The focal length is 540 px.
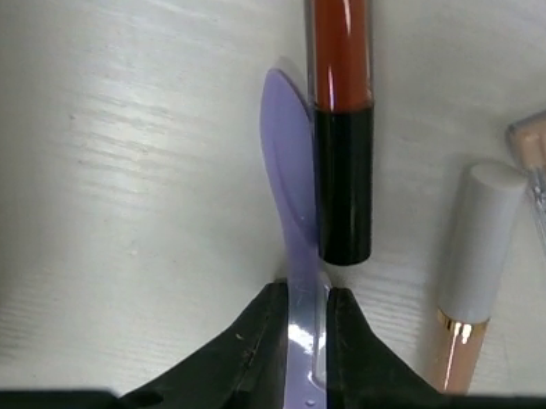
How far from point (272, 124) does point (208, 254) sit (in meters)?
0.040

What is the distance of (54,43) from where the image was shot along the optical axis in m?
0.120

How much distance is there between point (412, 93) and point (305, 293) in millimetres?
59

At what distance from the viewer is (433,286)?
0.458 ft

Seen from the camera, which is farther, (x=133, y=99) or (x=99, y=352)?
(x=99, y=352)

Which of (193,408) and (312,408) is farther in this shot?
(312,408)

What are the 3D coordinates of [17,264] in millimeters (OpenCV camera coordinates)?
(-68, 16, 150)

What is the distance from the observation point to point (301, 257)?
0.139 m

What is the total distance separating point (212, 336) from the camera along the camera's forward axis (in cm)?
15.6

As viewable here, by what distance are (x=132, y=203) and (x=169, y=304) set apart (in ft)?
0.105

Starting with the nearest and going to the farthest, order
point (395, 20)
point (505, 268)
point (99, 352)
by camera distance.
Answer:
point (395, 20) < point (505, 268) < point (99, 352)

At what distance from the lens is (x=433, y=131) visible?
120 mm

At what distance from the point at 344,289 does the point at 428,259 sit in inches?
0.91

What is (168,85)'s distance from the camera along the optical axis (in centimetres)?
12.1

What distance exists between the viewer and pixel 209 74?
0.392 ft

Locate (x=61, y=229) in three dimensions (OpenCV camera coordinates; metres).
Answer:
(-0.053, 0.007, 0.143)

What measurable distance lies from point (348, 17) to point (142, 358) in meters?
0.114

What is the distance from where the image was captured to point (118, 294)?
0.498ft

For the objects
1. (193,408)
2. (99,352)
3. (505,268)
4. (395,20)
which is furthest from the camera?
(99,352)

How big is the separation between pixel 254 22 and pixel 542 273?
0.310 ft

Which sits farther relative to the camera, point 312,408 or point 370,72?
point 312,408

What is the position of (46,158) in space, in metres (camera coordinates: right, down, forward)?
(-0.053, -0.011, 0.133)

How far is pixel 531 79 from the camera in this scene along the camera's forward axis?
11.2cm
